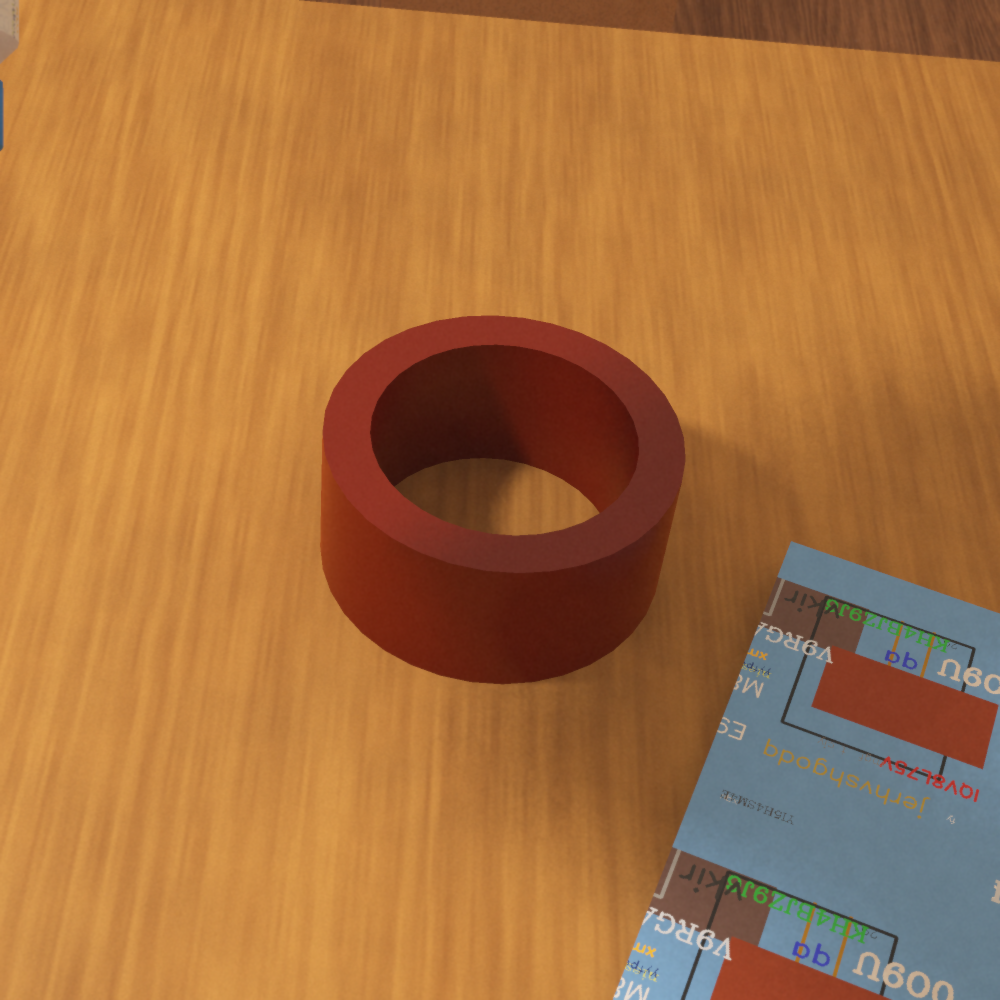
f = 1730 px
Need depth of the spot at <335, 612> from the camera. Roughly is fine.
Answer:
approximately 50 cm
Need depth of the spot at <560, 574> from the camera. Roughly is fine.
Answer:
approximately 45 cm
Need depth of the spot at <460, 598> from the camera. Roughly is fine.
Answer:
approximately 46 cm
Need depth of the spot at <576, 610> from the camera. Roughly is fine.
Answer:
approximately 47 cm
